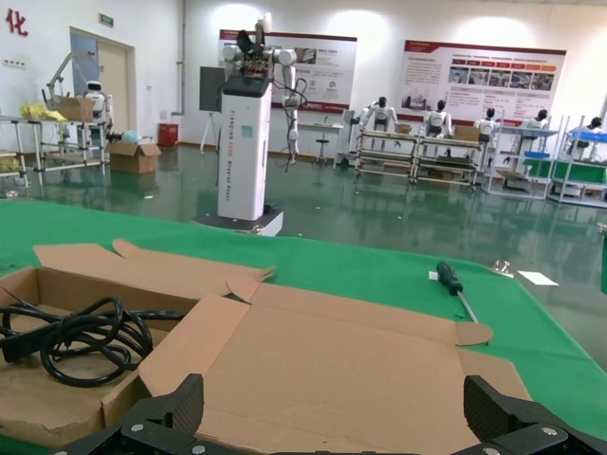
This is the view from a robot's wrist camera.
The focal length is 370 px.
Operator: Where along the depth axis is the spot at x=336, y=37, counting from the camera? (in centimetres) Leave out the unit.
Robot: 603
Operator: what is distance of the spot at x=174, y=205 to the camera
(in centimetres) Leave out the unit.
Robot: 379
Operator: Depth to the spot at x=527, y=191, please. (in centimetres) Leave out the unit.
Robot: 563
